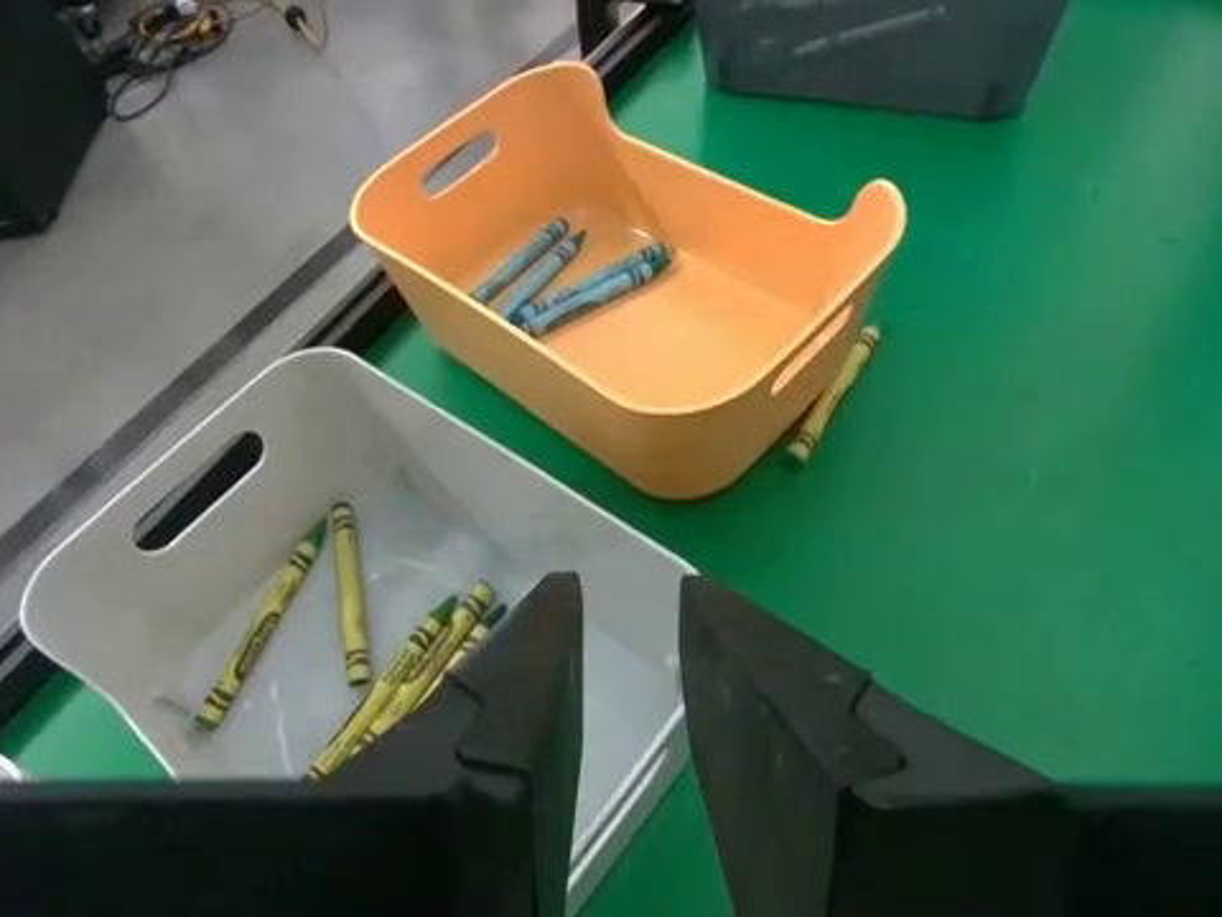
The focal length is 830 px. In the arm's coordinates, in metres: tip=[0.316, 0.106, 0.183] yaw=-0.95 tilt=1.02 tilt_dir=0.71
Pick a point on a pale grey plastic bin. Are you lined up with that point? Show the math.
Pale grey plastic bin: at (115, 551)
Spot straight below the gripper: (681, 893)
Gap right in the picture ≈ -0.184 m
Gap up in the picture ≈ 0.100 m
Picture right, in the arm's axes = (cos(yaw), sin(yaw)) = (cos(-0.95), sin(-0.95)) = (0.582, -0.813)
Picture up, in the arm's axes = (-sin(yaw), cos(yaw)) = (0.813, 0.582)
Move = gap right × picture right + gap up × picture up = -0.184 × (0.582, -0.813) + 0.100 × (0.813, 0.582) = (-0.026, 0.208) m
Target = tip + move = (0.316, 0.106) + (-0.026, 0.208) = (0.290, 0.314) m
Distance to move = √((-0.026)² + 0.208²) = 0.210 m
Lined up (within 0.02 m)? 0.210 ≥ 0.02, so no
